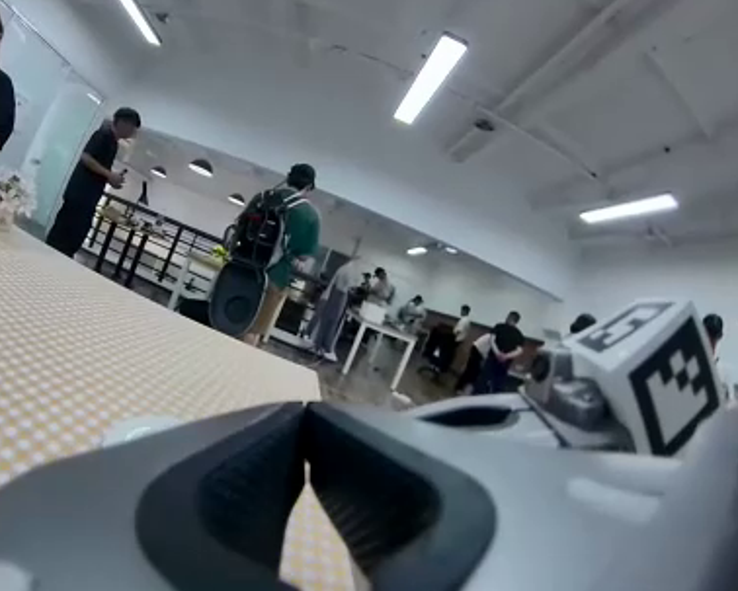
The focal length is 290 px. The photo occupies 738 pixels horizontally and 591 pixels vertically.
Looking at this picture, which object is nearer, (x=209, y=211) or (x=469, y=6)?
(x=469, y=6)

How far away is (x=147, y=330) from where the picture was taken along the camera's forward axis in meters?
0.515

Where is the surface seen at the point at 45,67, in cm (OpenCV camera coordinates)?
(-350.8, -254.6, 141.1)

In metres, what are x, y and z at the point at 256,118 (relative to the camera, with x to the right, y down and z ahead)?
(-1.450, -2.434, 3.352)

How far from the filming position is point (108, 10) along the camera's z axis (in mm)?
1698

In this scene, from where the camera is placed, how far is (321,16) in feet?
7.707

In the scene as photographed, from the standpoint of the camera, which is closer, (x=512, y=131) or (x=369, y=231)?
(x=512, y=131)

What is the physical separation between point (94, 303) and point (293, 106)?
13.166 feet

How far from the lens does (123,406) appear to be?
28.0cm

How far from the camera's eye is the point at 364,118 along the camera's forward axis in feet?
12.203

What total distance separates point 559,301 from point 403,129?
382.4 cm

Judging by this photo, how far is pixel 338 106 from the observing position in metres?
3.613

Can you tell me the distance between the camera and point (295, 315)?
483.1 cm

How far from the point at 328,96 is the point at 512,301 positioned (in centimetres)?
493.4

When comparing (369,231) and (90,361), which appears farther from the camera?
(369,231)

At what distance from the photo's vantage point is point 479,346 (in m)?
5.078

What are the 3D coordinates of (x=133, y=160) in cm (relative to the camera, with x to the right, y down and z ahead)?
(-458.9, -264.1, 423.2)

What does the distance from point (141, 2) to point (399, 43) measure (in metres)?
3.377

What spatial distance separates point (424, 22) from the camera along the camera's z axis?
2.203m

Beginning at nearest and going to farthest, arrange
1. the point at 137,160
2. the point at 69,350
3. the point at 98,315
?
the point at 69,350 < the point at 98,315 < the point at 137,160

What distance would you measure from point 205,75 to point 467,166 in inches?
162.92

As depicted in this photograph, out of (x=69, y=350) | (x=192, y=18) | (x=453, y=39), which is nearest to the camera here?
(x=69, y=350)

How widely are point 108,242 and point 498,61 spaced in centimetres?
461.6
